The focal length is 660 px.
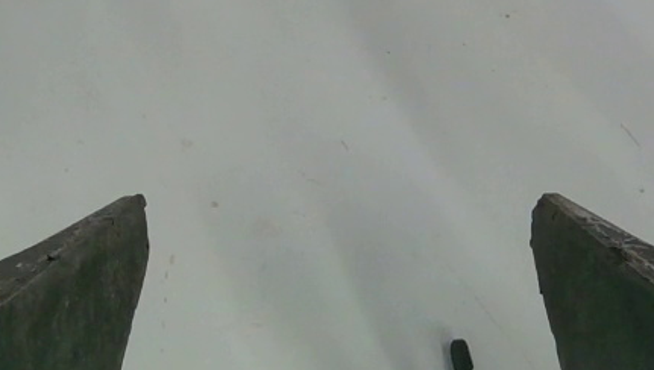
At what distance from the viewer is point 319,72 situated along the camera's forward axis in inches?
20.13

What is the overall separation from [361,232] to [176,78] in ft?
0.59

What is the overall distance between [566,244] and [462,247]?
332 millimetres

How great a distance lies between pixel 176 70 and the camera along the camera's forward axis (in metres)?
0.49

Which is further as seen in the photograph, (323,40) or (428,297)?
(323,40)

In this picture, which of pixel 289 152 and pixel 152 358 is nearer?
pixel 152 358

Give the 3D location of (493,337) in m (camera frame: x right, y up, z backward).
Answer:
(0.108, -0.098, -0.428)

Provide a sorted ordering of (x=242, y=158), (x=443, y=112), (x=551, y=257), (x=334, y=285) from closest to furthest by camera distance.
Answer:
(x=551, y=257), (x=334, y=285), (x=242, y=158), (x=443, y=112)

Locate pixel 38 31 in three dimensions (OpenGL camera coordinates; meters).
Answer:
(-0.219, 0.117, -0.493)

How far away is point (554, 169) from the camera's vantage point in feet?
1.63

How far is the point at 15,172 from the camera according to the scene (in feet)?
1.43

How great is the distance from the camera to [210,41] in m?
0.51

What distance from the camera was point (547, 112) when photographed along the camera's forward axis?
52.3 centimetres

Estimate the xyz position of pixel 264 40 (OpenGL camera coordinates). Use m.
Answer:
(-0.050, 0.117, -0.518)

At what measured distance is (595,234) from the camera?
0.12 metres

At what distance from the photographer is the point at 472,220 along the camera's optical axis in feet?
1.53

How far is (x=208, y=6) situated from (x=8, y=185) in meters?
0.21

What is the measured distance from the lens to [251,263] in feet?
1.41

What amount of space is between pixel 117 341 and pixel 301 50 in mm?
410

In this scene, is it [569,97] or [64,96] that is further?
[569,97]

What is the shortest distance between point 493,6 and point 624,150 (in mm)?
170

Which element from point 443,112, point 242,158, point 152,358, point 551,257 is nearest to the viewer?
point 551,257

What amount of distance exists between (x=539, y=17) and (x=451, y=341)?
1.041 feet
